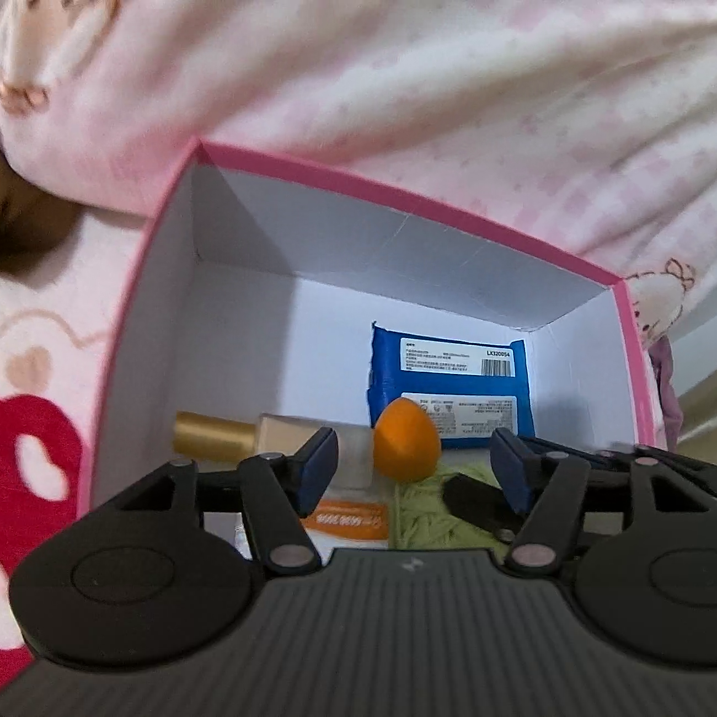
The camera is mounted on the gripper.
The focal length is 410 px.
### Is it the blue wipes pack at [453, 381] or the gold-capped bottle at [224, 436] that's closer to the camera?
The gold-capped bottle.

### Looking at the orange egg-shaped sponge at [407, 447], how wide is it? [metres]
About 0.038 metres.

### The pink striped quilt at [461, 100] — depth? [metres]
About 0.193 metres.

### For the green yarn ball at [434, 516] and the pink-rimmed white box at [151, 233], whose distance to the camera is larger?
The green yarn ball.

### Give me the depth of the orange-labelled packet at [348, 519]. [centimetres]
About 20.5 centimetres.

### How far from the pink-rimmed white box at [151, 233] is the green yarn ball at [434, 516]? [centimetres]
About 19.3 centimetres.

